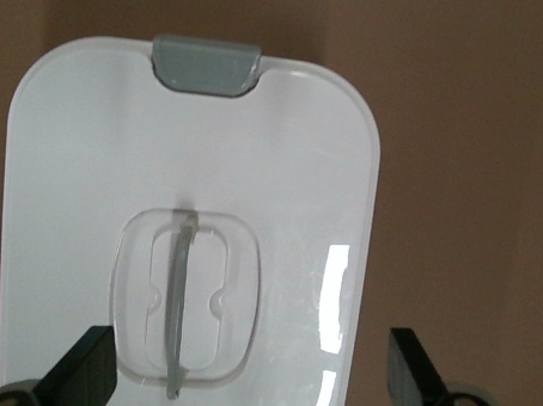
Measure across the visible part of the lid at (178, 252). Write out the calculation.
Physical size ~ 23.6 cm
Edge pixels: (1, 243), (366, 263)
Size in pixels = sqrt((366 - 1)**2 + (263 - 243)**2) = 366 px
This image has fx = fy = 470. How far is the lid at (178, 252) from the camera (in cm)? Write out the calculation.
Distance = focal length * physical size / size in pixels = 470 * 23.6 / 366 = 30.3 cm
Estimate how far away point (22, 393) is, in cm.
11.3
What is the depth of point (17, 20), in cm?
40.6
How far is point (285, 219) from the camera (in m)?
0.302
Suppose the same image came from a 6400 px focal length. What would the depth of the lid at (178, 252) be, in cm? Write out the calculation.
Distance = focal length * physical size / size in pixels = 6400 * 23.6 / 366 = 412.7 cm
